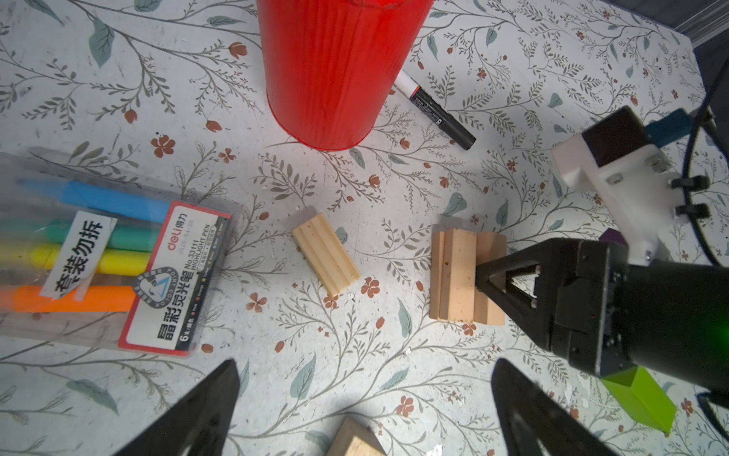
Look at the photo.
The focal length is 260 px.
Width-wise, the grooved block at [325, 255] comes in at 30 mm.
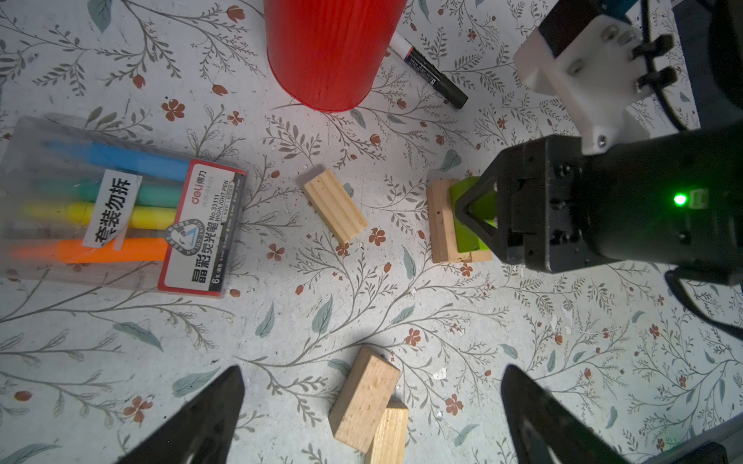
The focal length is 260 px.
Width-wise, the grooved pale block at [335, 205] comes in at 32 mm.
